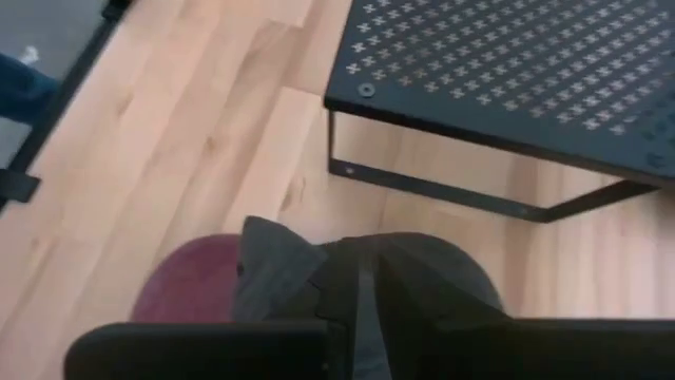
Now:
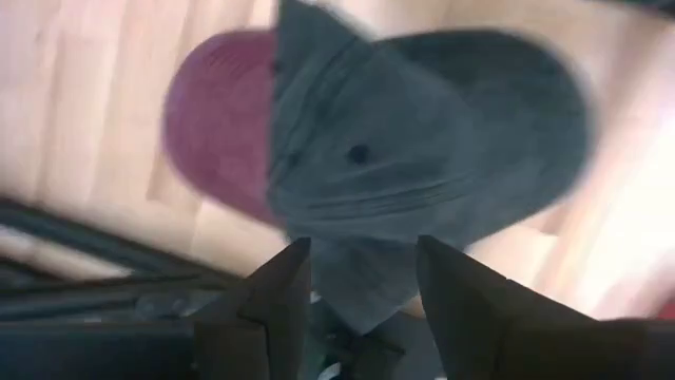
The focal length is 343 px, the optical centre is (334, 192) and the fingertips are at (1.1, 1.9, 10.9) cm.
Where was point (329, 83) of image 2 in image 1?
[282, 282]
